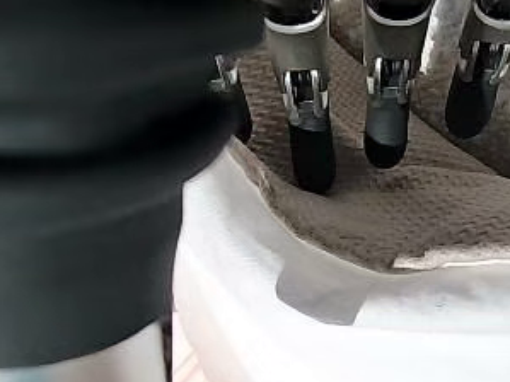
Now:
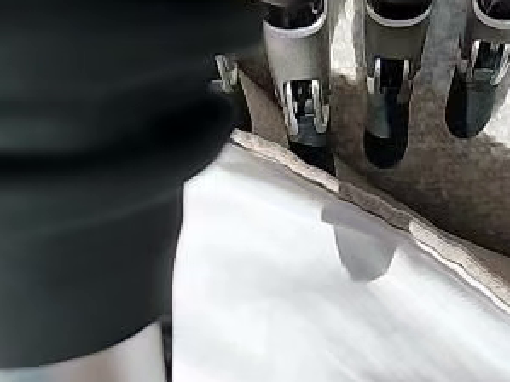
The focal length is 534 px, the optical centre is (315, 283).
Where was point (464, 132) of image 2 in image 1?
on the gripper
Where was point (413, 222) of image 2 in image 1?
moved
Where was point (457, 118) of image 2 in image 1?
on the gripper
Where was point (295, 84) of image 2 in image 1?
moved
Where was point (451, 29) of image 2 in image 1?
out of view
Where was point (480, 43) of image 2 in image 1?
on the gripper
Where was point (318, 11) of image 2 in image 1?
on the gripper
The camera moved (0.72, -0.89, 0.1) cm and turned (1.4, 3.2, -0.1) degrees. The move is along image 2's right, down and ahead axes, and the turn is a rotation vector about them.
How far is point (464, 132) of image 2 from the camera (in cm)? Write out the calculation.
Same point in image 1: it moves with the camera, so can't triangulate
Estimated depth ≈ 17.8 cm
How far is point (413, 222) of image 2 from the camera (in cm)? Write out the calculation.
Same point in image 1: it moved, so can't triangulate
Estimated depth ≈ 17.6 cm
